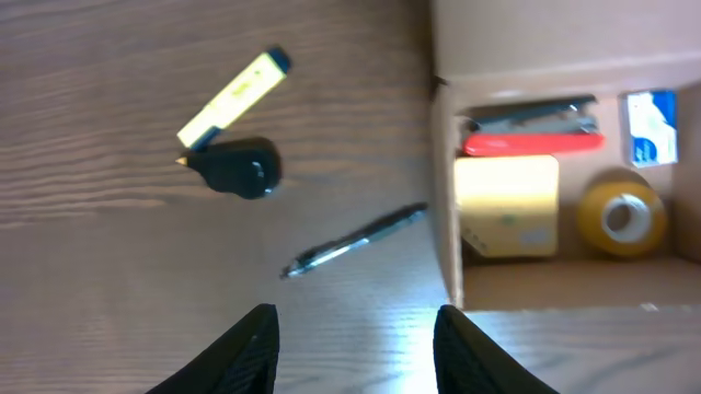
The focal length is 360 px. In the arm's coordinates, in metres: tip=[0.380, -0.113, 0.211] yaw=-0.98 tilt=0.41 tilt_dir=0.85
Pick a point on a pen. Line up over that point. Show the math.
Pen: pixel (353, 241)
Where the gripper would land: (380, 221)
Gap right in the image ≈ -0.023 m
Gap up in the image ≈ -0.018 m
Image right, in the arm's axes = (cos(yaw), sin(yaw)) = (cos(-0.98), sin(-0.98)) = (0.557, -0.830)
Image up, in the arm's axes = (-sin(yaw), cos(yaw)) = (0.830, 0.557)
Move = gap right × image right + gap up × image up = -0.023 × (0.557, -0.830) + (-0.018) × (0.830, 0.557) = (-0.028, 0.009) m
Target = tip + move = (0.380, -0.113) + (-0.028, 0.009) = (0.352, -0.104) m
Distance to move = √((-0.028)² + 0.009²) = 0.029 m
Already lined up (within 0.02 m)? 0.029 ≥ 0.02, so no
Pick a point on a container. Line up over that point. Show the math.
Container: pixel (526, 44)
Where the gripper would land: (380, 221)
Gap right in the image ≈ 0.084 m
Gap up in the image ≈ 0.114 m
Image right, in the arm's axes = (cos(yaw), sin(yaw)) = (cos(-0.98), sin(-0.98)) = (0.557, -0.830)
Image up, in the arm's axes = (-sin(yaw), cos(yaw)) = (0.830, 0.557)
Move = gap right × image right + gap up × image up = 0.084 × (0.557, -0.830) + 0.114 × (0.830, 0.557) = (0.141, -0.006) m
Target = tip + move = (0.380, -0.113) + (0.141, -0.006) = (0.521, -0.119) m
Distance to move = √(0.141² + (-0.006)²) = 0.141 m
Already lined up (within 0.02 m)? 0.141 ≥ 0.02, so no
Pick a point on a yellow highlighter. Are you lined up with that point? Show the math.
Yellow highlighter: pixel (233, 97)
Where the gripper would land: (380, 221)
Gap right in the image ≈ -0.126 m
Gap up in the image ≈ 0.105 m
Image right, in the arm's axes = (cos(yaw), sin(yaw)) = (cos(-0.98), sin(-0.98)) = (0.557, -0.830)
Image up, in the arm's axes = (-sin(yaw), cos(yaw)) = (0.830, 0.557)
Move = gap right × image right + gap up × image up = -0.126 × (0.557, -0.830) + 0.105 × (0.830, 0.557) = (0.017, 0.163) m
Target = tip + move = (0.380, -0.113) + (0.017, 0.163) = (0.397, 0.050) m
Distance to move = √(0.017² + 0.163²) = 0.164 m
Lined up (within 0.02 m)? 0.164 ≥ 0.02, so no
